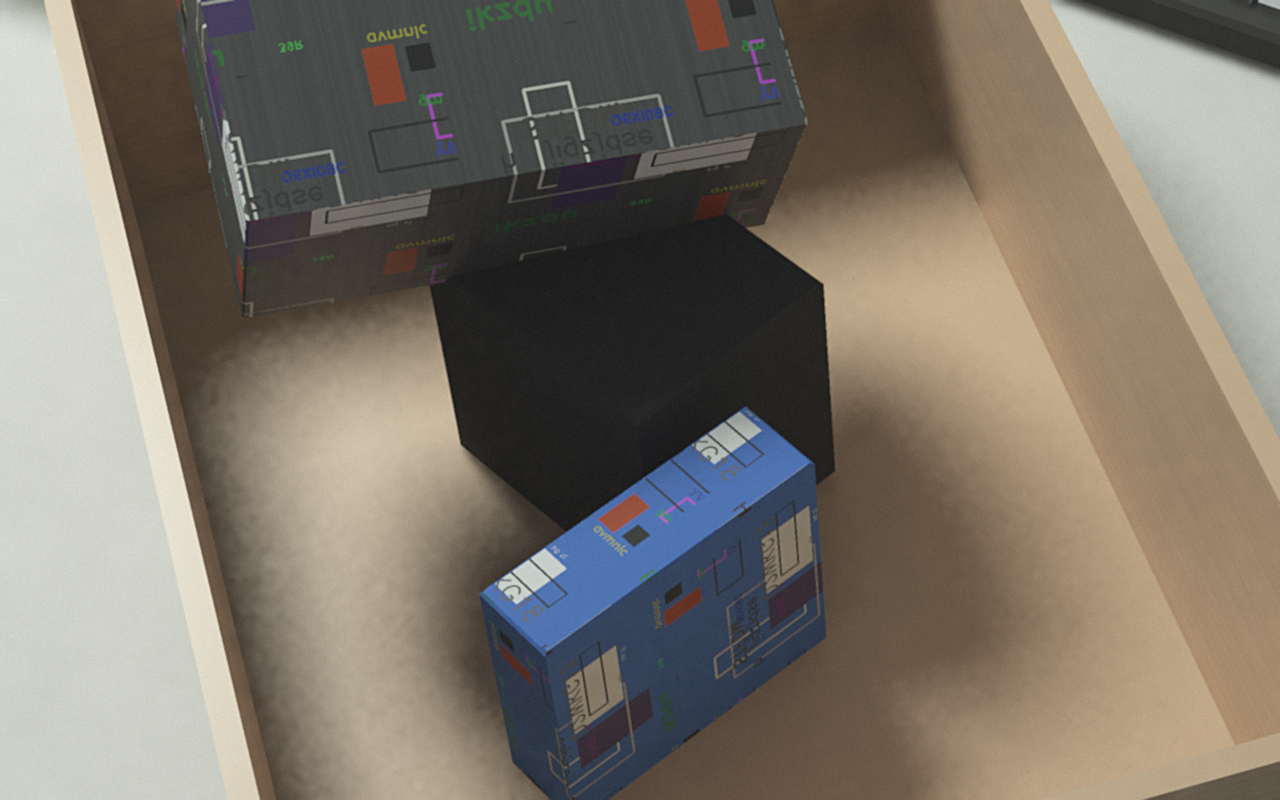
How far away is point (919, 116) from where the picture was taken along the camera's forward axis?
3.412 feet

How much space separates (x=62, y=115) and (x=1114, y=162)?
0.377 m

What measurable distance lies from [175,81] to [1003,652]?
306 mm

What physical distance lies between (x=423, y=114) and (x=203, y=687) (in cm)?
16.4

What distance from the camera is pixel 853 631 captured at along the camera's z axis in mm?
915

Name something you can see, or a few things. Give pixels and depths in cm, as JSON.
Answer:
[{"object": "box", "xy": [658, 611], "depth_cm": 84.7}]

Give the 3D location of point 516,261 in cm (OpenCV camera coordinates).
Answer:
(-3.3, -3.7, 90.4)

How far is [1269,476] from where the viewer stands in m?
0.790

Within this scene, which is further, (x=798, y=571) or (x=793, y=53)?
(x=793, y=53)

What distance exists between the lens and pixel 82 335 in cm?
101.4

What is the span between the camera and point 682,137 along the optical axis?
33.71 inches

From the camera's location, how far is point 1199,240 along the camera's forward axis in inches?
39.41

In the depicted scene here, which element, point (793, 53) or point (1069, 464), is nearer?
point (1069, 464)

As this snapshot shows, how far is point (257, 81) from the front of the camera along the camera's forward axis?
33.32 inches

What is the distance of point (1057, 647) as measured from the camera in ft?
2.973

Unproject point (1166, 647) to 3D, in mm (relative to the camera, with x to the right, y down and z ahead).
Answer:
(142, 67, 903)

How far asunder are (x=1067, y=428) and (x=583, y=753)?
18.4cm
